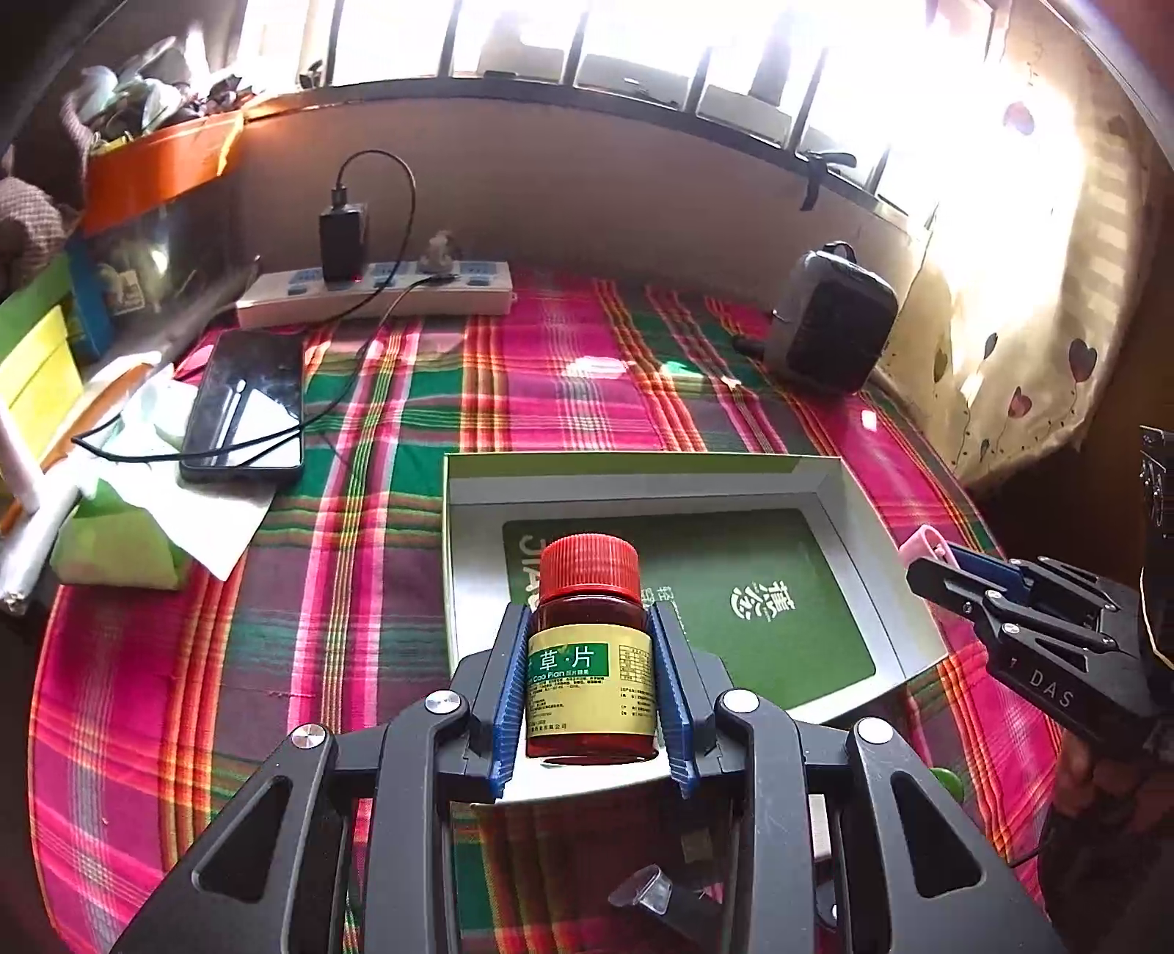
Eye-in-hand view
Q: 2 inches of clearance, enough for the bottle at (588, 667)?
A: yes
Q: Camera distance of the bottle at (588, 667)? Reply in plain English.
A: I'd say 3.5 inches.
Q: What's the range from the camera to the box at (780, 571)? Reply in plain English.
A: Estimated at 9.2 inches.
